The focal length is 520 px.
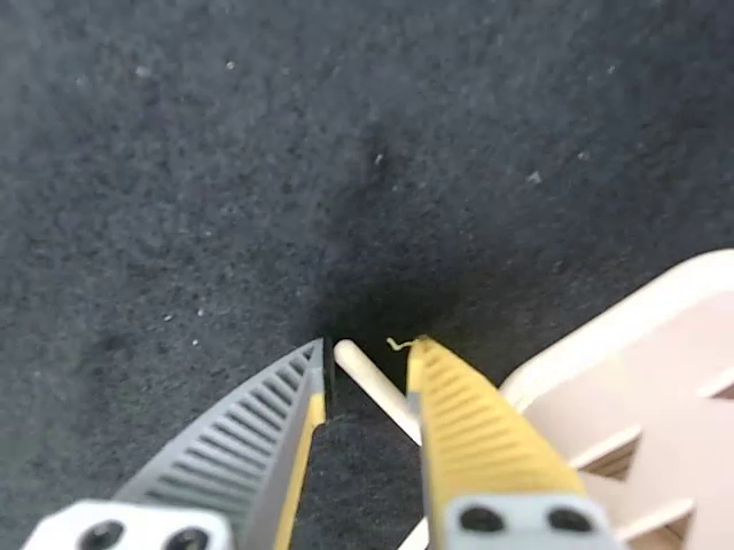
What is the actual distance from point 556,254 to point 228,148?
6.8cm

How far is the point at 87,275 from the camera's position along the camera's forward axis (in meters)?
0.11

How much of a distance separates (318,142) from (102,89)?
1.54 inches

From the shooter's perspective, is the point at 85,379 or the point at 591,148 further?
the point at 85,379

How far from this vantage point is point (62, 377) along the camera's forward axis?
0.13 metres

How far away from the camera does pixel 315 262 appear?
109 millimetres

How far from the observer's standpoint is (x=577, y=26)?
86 millimetres

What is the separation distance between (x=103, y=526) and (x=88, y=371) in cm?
6.2

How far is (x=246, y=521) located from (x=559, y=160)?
0.08m

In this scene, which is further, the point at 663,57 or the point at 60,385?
the point at 60,385

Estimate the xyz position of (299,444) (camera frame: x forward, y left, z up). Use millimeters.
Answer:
(105, 11, -35)

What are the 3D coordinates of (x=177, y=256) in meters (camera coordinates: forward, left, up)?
(0.109, 0.037, 0.003)

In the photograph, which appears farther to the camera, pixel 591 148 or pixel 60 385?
pixel 60 385

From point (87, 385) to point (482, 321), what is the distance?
0.314ft

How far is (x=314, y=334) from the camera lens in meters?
0.12

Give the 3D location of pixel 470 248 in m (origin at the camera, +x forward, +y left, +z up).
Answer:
(0.106, -0.024, 0.004)

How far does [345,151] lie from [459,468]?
5.9 cm

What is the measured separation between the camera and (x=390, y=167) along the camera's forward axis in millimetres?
98

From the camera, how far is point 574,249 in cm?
10.5

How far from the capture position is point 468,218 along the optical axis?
0.337 ft

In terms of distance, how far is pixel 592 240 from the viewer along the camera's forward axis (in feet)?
0.34
